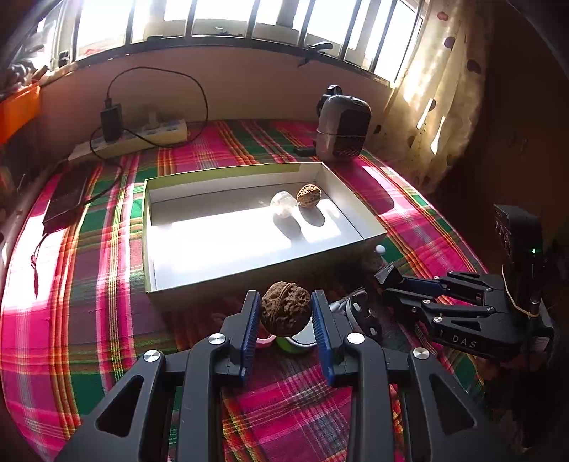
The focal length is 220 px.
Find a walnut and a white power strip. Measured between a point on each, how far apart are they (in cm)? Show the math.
Walnut: pixel (285, 305), depth ≈ 10.8 cm
White power strip: pixel (173, 132), depth ≈ 33.4 cm
Gap in the image plane ≈ 31.4 cm
Depth gap = 33.4 − 10.8 = 22.6 cm
Straight-line distance = √(gap in the image plane² + depth gap²) = √(31.4² + 22.6²) = 38.7 cm
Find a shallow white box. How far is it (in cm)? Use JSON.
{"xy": [214, 236], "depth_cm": 21.9}
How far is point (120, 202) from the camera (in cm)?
22.4
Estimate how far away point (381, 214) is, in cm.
31.7
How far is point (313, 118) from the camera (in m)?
0.580
